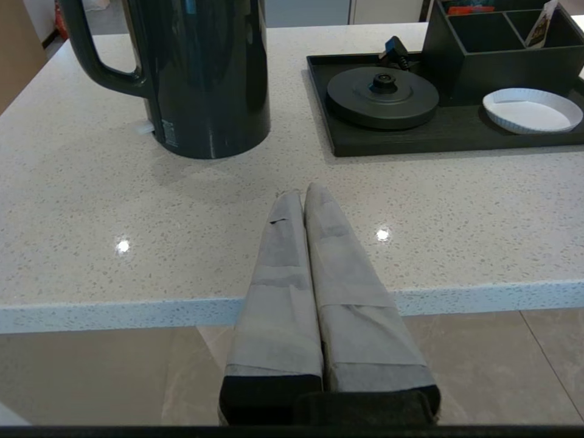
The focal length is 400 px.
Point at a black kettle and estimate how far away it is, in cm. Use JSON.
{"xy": [205, 73], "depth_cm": 38.4}
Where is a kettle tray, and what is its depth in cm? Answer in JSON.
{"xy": [460, 130], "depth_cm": 47.3}
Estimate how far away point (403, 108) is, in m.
0.477
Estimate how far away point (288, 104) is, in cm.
53.5
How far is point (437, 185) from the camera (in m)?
0.407
